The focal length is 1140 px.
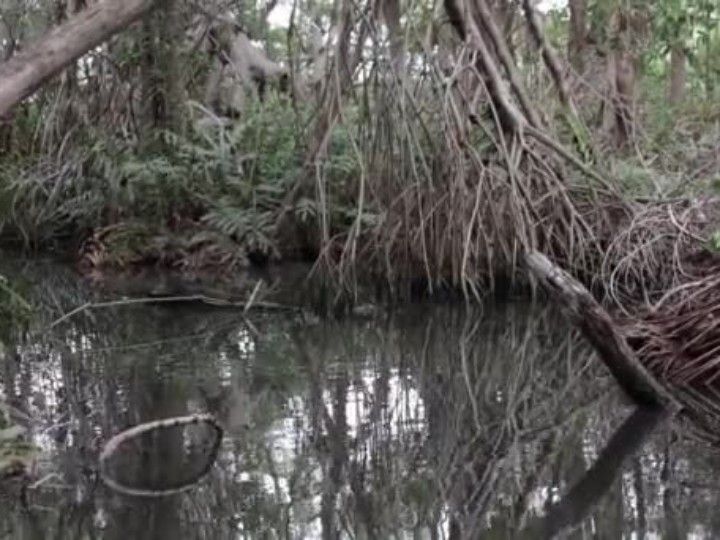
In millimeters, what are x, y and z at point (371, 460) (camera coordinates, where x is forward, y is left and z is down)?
(4438, -46, 740)

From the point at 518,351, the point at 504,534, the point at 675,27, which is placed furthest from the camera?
the point at 675,27

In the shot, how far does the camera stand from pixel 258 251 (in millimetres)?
9883

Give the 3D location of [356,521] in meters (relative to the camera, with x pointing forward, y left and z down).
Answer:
(3.80, 0.01, 0.84)

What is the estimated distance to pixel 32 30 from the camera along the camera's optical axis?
1058 centimetres

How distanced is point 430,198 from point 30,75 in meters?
3.40

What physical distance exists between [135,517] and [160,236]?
21.6ft

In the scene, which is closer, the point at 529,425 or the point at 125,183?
the point at 529,425

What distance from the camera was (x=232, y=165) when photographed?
33.3 feet

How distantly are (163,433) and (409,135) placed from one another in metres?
2.95

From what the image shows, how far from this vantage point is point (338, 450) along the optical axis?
454cm

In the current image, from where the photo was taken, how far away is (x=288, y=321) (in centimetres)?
737

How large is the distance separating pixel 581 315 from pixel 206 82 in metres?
7.39

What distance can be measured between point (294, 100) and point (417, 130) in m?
1.35

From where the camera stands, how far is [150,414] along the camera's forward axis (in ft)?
16.2

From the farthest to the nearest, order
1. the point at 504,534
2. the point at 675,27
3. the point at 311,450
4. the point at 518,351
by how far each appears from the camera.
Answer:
the point at 675,27 > the point at 518,351 > the point at 311,450 > the point at 504,534

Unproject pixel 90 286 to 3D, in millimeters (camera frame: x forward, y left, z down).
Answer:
(9132, 2138, 132)

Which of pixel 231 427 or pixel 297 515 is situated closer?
pixel 297 515

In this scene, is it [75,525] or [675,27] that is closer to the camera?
[75,525]

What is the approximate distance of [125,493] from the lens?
3.98 metres

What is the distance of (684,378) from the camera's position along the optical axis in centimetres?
537

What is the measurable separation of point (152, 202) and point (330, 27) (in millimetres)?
3682

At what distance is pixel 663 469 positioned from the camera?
421 cm
